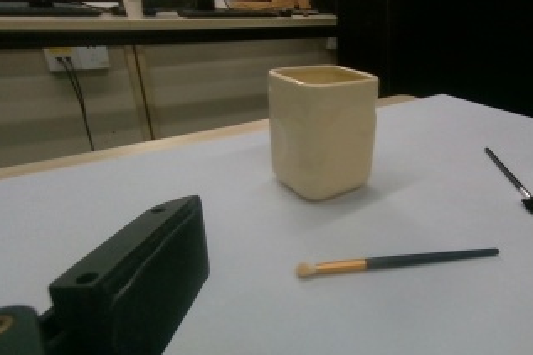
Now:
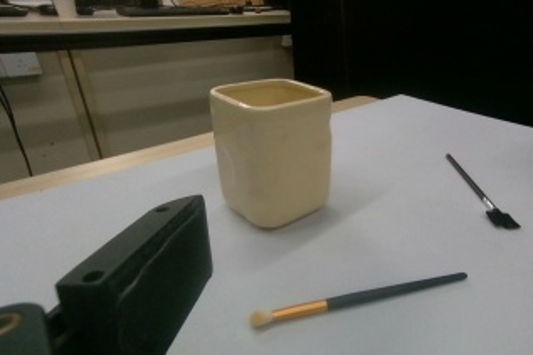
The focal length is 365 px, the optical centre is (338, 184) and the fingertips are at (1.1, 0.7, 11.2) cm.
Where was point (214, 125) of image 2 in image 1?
[270, 101]
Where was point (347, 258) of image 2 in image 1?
[385, 229]
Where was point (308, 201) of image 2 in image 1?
[351, 178]
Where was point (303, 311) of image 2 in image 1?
[344, 267]
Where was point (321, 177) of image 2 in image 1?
[365, 156]
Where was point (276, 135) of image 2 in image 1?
[327, 111]
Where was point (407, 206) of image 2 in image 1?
[444, 190]
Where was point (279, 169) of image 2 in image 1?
[327, 143]
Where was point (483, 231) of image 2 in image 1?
[518, 216]
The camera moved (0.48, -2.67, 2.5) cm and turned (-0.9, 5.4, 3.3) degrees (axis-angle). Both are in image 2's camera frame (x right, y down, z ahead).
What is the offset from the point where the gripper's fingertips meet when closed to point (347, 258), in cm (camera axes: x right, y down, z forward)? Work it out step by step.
Same point in image 1: (385, 229)
Lens distortion: small
With the camera's turn undone = (385, 229) rotated by (0.9, -5.4, -3.3) degrees = (353, 221)
Shift in y = 221 - 258 = -37 px
Pixels from centre = 221 - 184 = 37 px
Depth = (focal length * move down - pixels from centre * move ahead) / shift = (365 * (-2.67) - 37 * 2.5) / (-37) = (-974.55 - 92.5) / (-37) = -1067.05 / (-37) = 28.8 cm
Right of the camera = (x - centre x) * depth / focal length = (347 - 338) * 28.8 / 365 = 0.7 cm
Down from the camera = (y - centre y) * depth / focal length = (258 - 184) * 28.8 / 365 = 5.8 cm
Offset = (right, down, depth) - fingertips = (0.7, 5.8, 28.8) - (1.1, 0.7, 11.2) = (-0.4, 5.1, 17.6) cm
Would the fingertips close on that exact spot? no
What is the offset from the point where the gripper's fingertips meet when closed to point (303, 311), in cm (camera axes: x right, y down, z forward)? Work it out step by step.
Same point in image 1: (344, 267)
Lens distortion: small
With the camera's turn undone = (344, 267) rotated by (0.9, -5.4, -3.3) degrees = (314, 262)
Shift in y = 262 - 311 = -49 px
Pixels from centre = 262 - 184 = 78 px
Depth = (focal length * move down - pixels from centre * move ahead) / shift = (365 * (-2.67) - 78 * 2.5) / (-49) = (-974.55 - 195) / (-49) = -1169.55 / (-49) = 23.9 cm
Right of the camera = (x - centre x) * depth / focal length = (303 - 338) * 23.9 / 365 = -2.3 cm
Down from the camera = (y - centre y) * depth / focal length = (311 - 184) * 23.9 / 365 = 8.3 cm
Offset = (right, down, depth) - fingertips = (-2.3, 8.3, 23.9) - (1.1, 0.7, 11.2) = (-3.4, 7.6, 12.7) cm
Would the fingertips close on that exact spot? no
